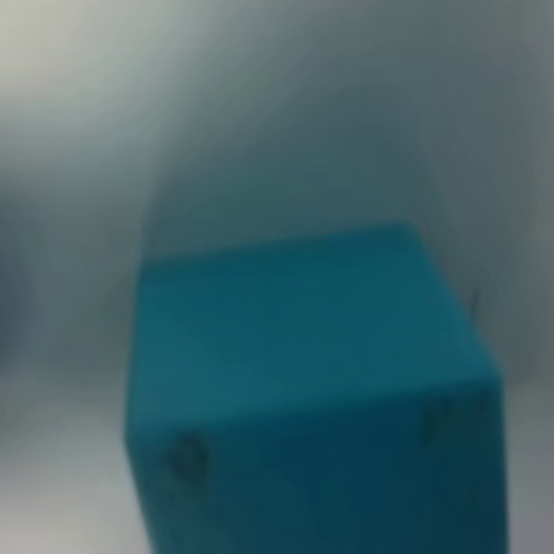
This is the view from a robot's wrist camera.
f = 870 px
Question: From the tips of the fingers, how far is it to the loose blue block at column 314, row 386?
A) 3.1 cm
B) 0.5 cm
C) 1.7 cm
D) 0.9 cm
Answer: A)

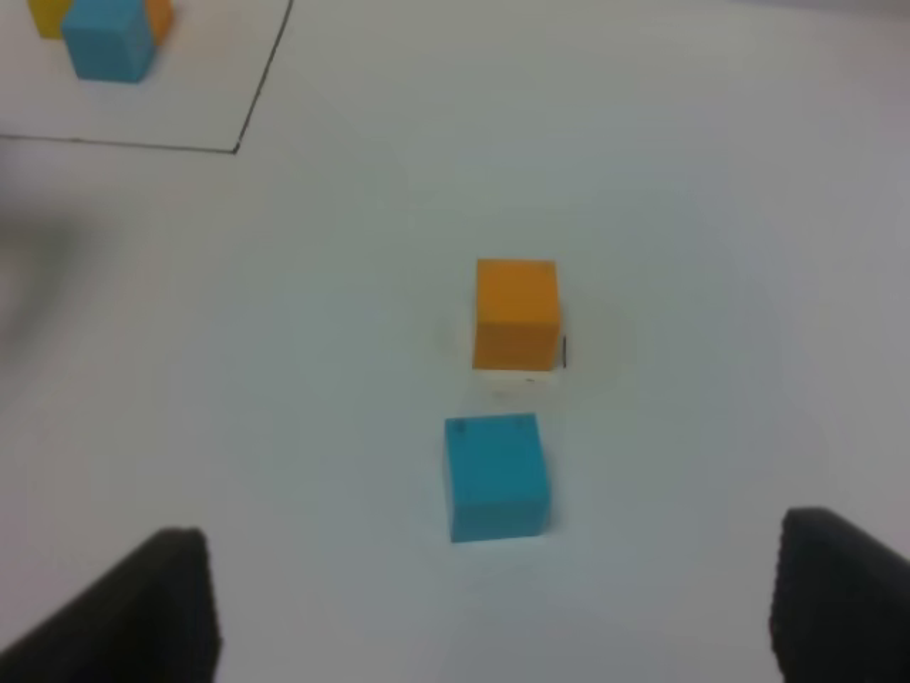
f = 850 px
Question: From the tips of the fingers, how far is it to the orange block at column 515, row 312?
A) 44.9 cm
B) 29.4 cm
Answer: B)

